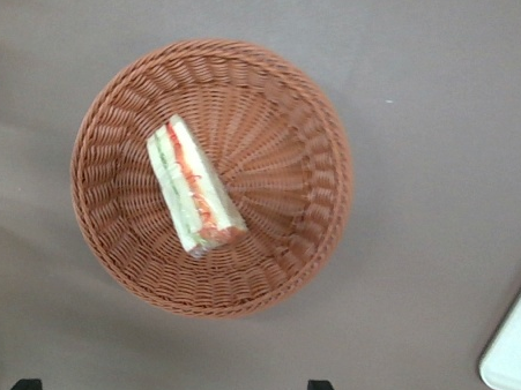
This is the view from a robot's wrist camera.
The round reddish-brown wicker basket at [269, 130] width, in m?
0.291 m wide.

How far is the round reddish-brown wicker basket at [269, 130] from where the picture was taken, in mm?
It's roughly 488 mm from the lens.

